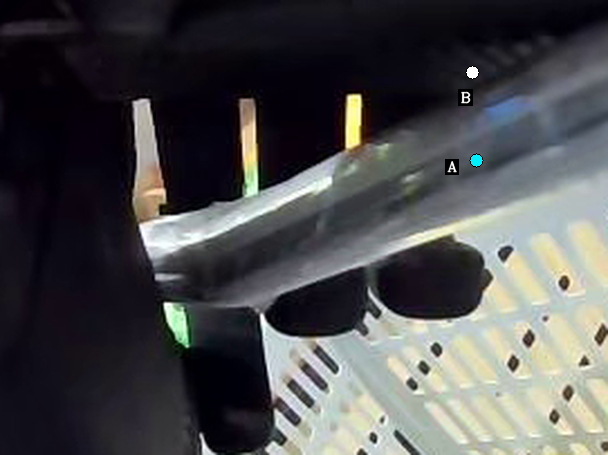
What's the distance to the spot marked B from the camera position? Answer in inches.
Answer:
The depth is 2.5 inches.
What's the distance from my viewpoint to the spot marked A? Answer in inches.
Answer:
Estimated at 2.6 inches.
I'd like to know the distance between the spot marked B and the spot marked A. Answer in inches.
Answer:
roughly 0.3 inches
